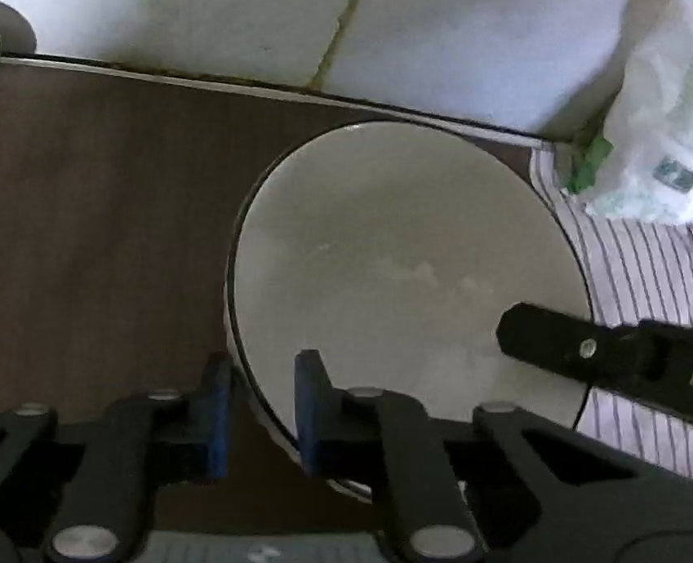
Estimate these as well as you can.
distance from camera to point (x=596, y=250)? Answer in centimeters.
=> 29.1 cm
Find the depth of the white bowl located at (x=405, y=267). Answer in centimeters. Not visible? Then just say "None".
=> 20.9 cm
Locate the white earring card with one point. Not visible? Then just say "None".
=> None
